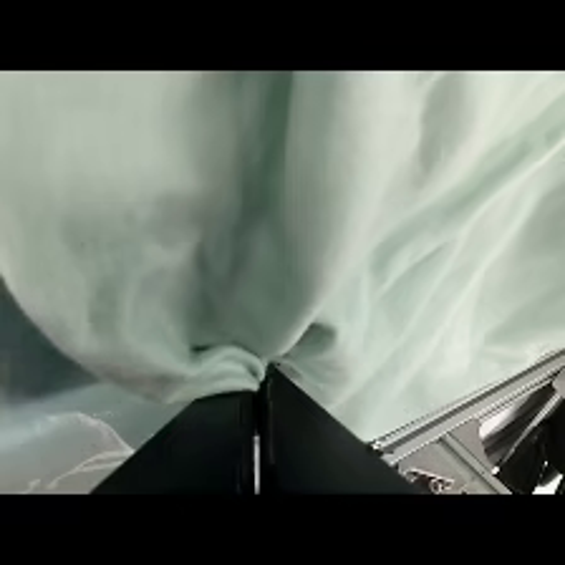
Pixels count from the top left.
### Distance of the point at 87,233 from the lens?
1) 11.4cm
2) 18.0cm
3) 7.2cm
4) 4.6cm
1

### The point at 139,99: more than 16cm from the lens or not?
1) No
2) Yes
1

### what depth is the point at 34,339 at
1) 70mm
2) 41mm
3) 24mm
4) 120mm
4

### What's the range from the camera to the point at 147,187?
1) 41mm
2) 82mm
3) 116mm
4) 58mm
3

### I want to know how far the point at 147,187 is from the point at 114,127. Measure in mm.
15mm

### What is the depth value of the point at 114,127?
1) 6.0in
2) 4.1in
2

